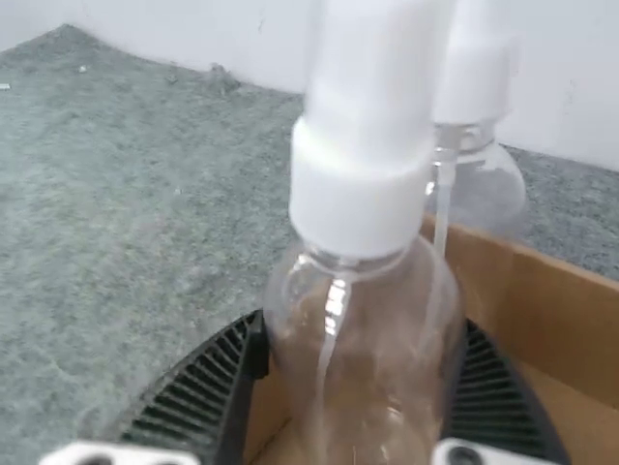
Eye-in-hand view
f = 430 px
Depth of the point at (79, 380) from the viewer?
a. 18 centimetres
b. 35 centimetres
c. 71 centimetres
Answer: a. 18 centimetres
How far does the point at (172, 341) lie from the point of view of this shot?
a. 19 centimetres
b. 32 centimetres
c. 11 centimetres
d. 6 centimetres
Answer: a. 19 centimetres
Which sits further from the lens, the point at (229, 346) or the point at (527, 231)?
a. the point at (229, 346)
b. the point at (527, 231)
Answer: b. the point at (527, 231)
Between the point at (508, 108) and the point at (93, 130), which is further from where the shot was taken?
a. the point at (508, 108)
b. the point at (93, 130)
Answer: b. the point at (93, 130)
how far the point at (93, 130) from the point at (508, 108)
a. 5 centimetres
b. 9 centimetres
c. 16 centimetres
d. 29 centimetres
Answer: d. 29 centimetres
The point at (188, 91): more than 51 centimetres from the lens or not?
a. Yes
b. No
Answer: b. No
